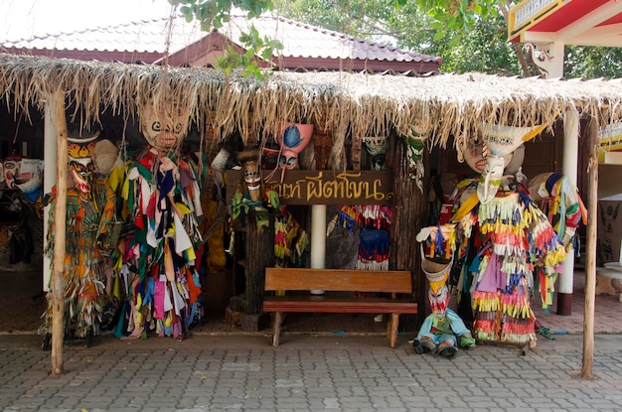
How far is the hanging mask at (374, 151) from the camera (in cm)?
578.9
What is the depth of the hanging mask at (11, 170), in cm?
643.0
